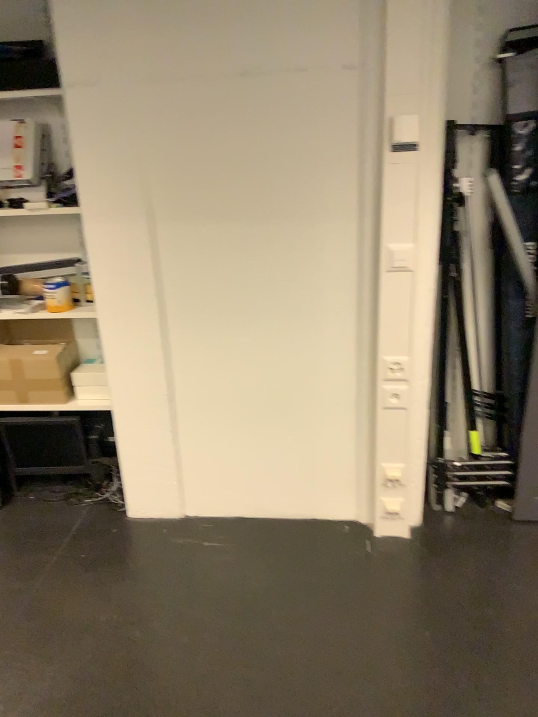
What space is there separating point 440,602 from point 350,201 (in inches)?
53.6

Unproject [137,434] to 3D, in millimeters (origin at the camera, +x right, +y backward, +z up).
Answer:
(-517, -2355, -331)

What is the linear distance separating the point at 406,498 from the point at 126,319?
1.27 m

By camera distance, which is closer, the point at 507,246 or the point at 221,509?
the point at 507,246

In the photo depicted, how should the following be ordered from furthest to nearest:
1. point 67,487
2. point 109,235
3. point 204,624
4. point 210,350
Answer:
point 67,487, point 210,350, point 109,235, point 204,624

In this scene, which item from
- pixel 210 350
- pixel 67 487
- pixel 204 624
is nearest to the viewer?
pixel 204 624

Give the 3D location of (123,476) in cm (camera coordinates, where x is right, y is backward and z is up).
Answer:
(-59, -243, -51)

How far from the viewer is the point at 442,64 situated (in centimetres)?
177

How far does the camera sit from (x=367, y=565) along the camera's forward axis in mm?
2162

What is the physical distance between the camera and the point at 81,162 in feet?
6.61

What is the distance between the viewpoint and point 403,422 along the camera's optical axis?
2.19m

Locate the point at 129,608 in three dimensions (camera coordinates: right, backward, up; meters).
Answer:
(-0.47, -2.01, -0.87)

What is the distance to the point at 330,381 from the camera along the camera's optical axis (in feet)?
7.24

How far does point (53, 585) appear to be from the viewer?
2.12 metres

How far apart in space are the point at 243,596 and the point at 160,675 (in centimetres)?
39

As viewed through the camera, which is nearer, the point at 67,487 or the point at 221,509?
the point at 221,509

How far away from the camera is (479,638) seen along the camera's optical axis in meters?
1.83

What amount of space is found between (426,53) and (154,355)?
1.35 m

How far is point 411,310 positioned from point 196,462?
1050 millimetres

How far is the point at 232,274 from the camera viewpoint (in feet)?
6.91

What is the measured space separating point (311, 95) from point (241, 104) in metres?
0.22

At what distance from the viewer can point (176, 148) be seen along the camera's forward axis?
1.97m
